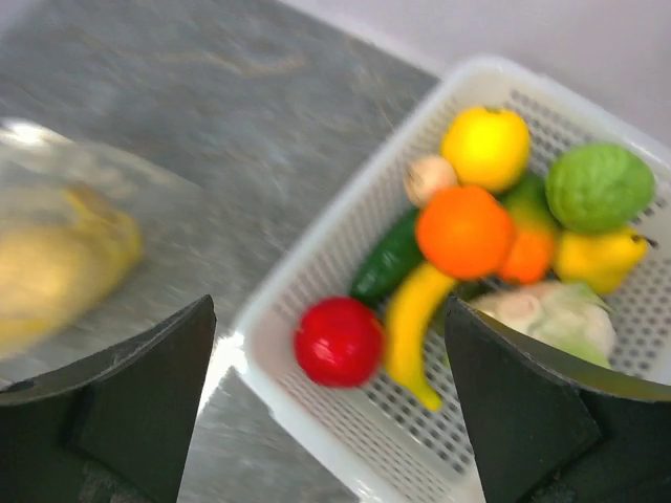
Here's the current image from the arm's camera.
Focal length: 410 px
(1) which is deeper the basket @ <315, 419> or the banana @ <414, 320>
Solution: The banana.
(2) Give the depth of the red ball @ <338, 342> relative to the camera. No need to be exact.
Solution: 31cm.
(3) In the actual world, the basket @ <315, 419> is how far from the red ball @ <338, 342>? No need to be exact.
Solution: 6cm.
